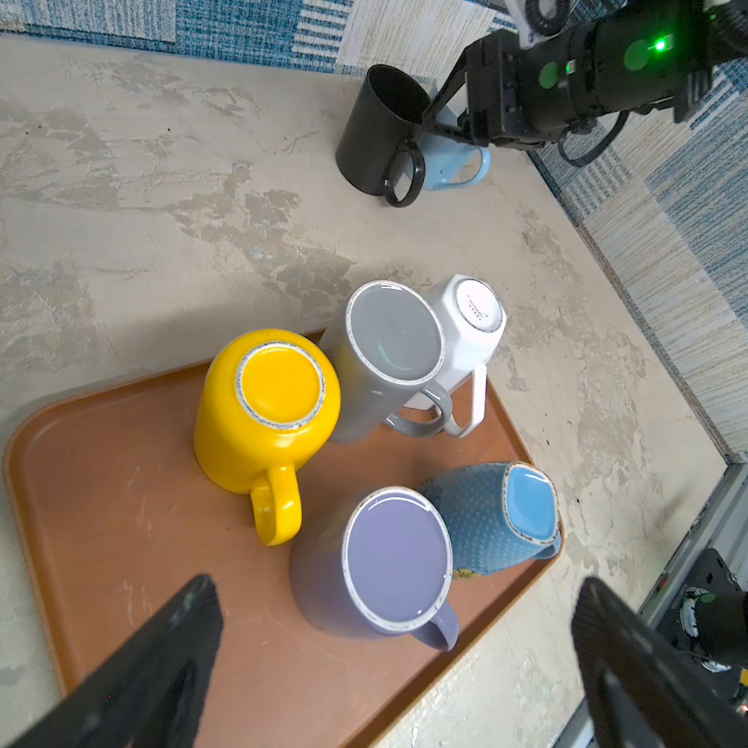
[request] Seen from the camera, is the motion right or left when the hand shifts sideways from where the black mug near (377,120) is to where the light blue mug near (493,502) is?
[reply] right
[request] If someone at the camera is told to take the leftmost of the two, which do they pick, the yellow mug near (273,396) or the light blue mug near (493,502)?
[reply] the yellow mug
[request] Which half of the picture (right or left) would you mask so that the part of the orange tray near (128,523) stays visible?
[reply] right
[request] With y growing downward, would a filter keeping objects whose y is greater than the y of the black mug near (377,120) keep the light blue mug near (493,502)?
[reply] yes
